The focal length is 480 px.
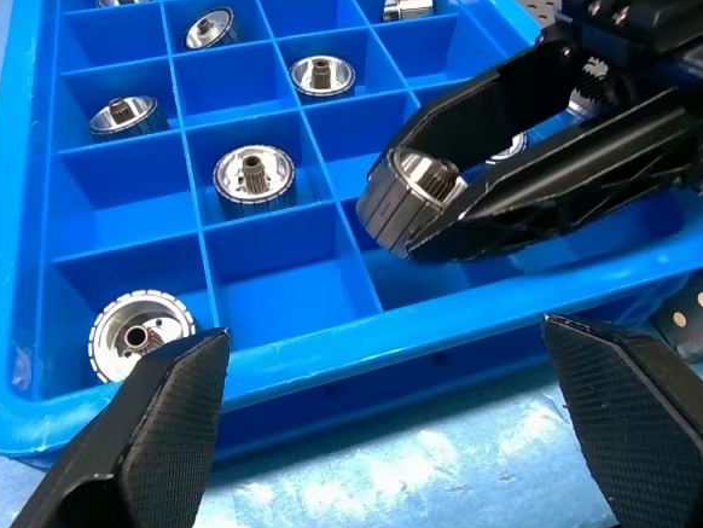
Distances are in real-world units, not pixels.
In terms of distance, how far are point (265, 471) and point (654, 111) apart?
6.34 inches

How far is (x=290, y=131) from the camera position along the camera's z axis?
22.2 cm

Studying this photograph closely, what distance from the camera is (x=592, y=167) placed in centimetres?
11.9

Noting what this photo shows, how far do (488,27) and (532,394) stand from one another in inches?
6.85

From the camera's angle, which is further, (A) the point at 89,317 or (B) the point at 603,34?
(A) the point at 89,317

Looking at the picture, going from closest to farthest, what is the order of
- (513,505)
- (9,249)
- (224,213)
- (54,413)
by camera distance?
1. (54,413)
2. (9,249)
3. (513,505)
4. (224,213)

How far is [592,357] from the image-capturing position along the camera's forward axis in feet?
0.280

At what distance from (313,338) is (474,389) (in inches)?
3.37

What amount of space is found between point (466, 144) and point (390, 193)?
0.045 m

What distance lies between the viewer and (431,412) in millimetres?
178

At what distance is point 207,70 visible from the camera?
0.245 m

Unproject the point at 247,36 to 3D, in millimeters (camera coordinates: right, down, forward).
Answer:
(-61, -132, 276)

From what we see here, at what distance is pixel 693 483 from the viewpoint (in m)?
0.062

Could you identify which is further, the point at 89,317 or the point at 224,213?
the point at 224,213

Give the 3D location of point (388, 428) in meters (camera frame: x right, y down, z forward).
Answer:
(0.013, 0.061, 0.175)

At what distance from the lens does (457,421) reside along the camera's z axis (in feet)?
0.582

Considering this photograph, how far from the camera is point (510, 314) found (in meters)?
0.133

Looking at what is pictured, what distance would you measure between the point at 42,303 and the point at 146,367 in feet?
0.294

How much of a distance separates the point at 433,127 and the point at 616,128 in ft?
0.183

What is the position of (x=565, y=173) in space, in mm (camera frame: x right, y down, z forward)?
(54, -23, 121)

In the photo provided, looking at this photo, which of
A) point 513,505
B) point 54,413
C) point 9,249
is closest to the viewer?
point 54,413

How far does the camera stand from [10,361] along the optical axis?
4.71 inches

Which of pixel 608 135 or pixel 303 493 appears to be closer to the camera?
pixel 608 135
